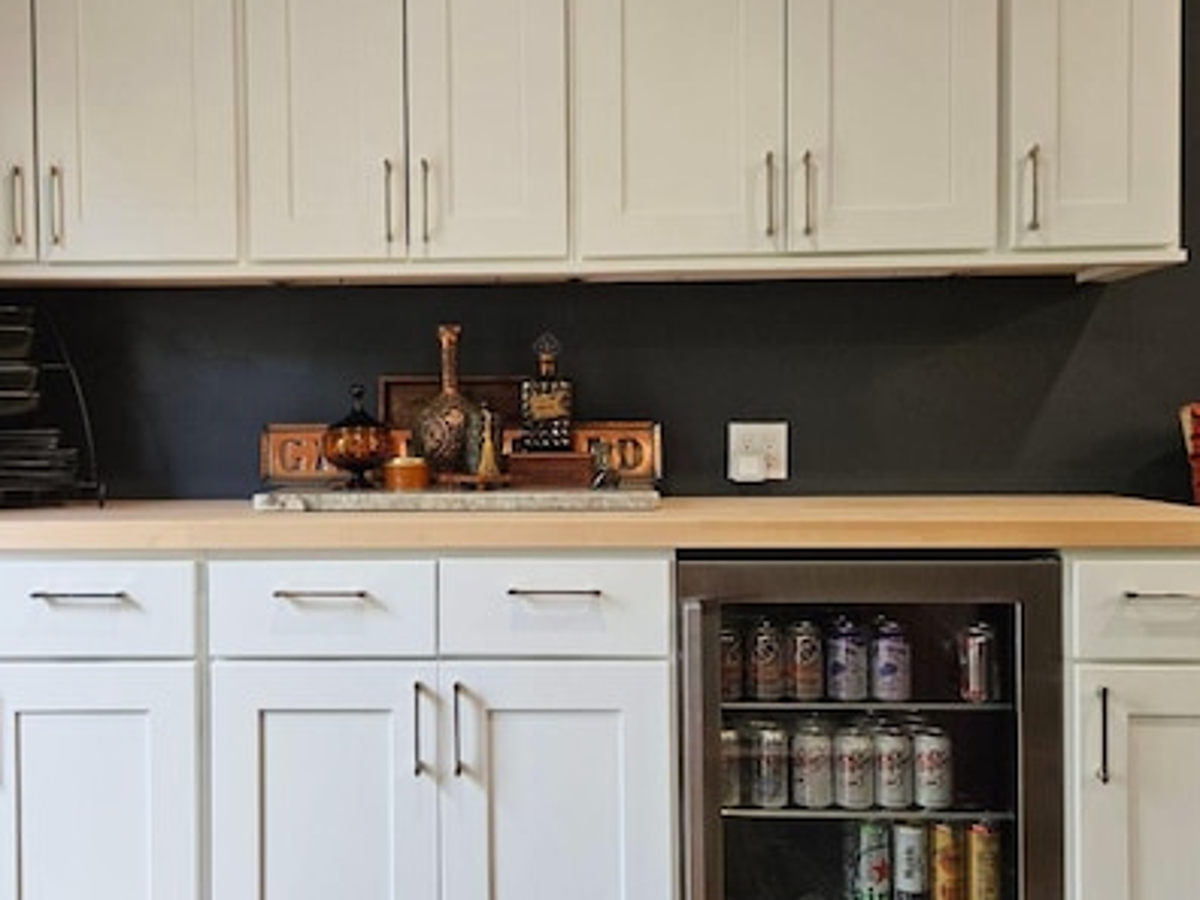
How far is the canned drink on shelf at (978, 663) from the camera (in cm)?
222.7
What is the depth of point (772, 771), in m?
2.262
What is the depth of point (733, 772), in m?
2.262
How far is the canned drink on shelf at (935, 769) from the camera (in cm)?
223.8
